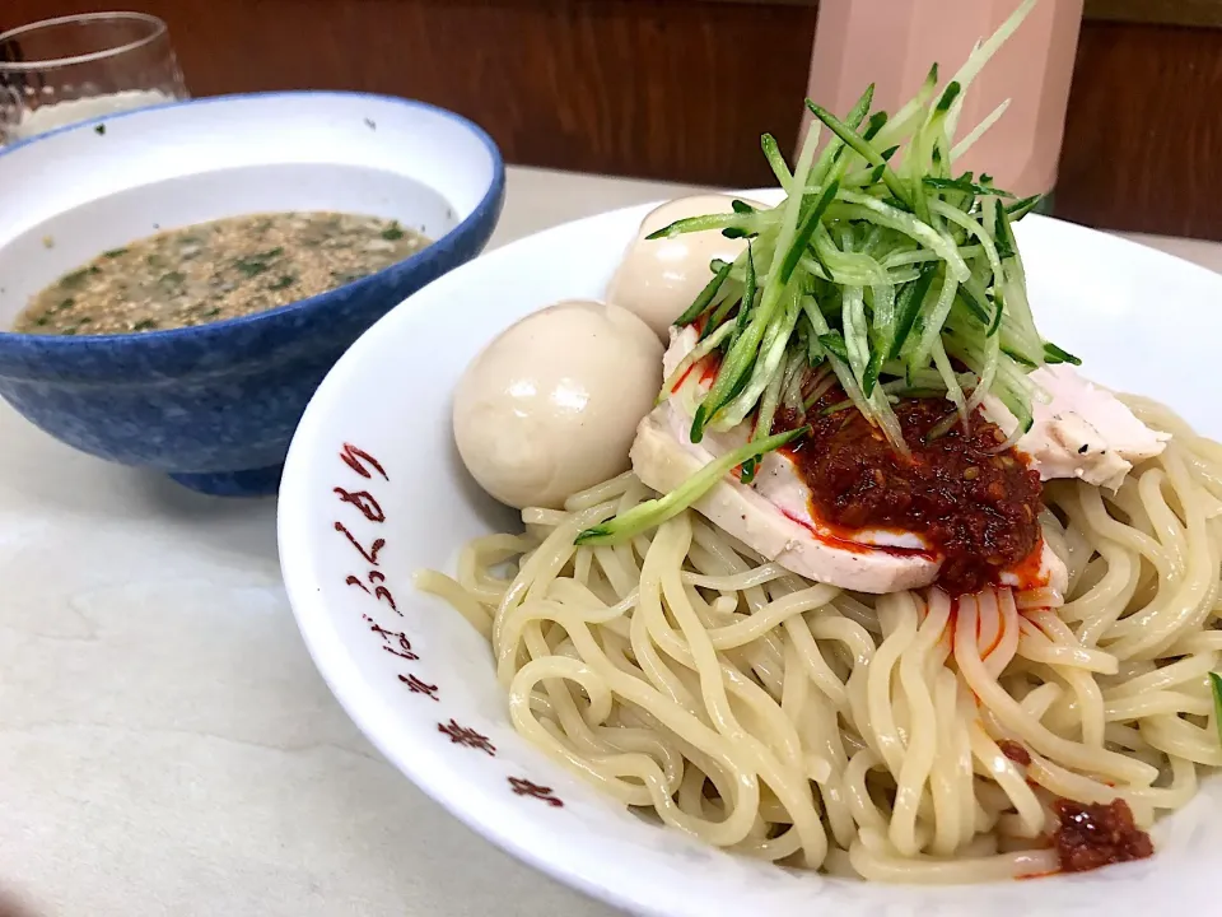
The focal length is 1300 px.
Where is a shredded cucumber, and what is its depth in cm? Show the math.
Location: (680, 493)
Opposite edges: (578, 544), (807, 427)
Apparent size = √((807 − 578)² + (544 − 427)²) = 257 px
True size ≈ 5.6 cm
Depth = focal length × true size ÷ apparent size = 1300 × 5.6 ÷ 257 = 28.3 cm
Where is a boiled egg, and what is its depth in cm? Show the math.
Location: (555, 403)
Opposite edges: (476, 479), (639, 319)
Apparent size = √((639 − 476)² + (479 − 319)²) = 228 px
True size ≈ 5.4 cm
Depth = focal length × true size ÷ apparent size = 1300 × 5.4 ÷ 228 = 30.8 cm
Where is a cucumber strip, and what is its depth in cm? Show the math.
Location: (760, 315)
Opposite edges: (696, 442), (816, 126)
Apparent size = √((816 − 696)² + (442 − 126)²) = 338 px
True size ≈ 7.1 cm
Depth = focal length × true size ÷ apparent size = 1300 × 7.1 ÷ 338 = 27.3 cm
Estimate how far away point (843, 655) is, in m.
0.283
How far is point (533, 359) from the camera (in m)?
0.303
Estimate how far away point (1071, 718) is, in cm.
26.7
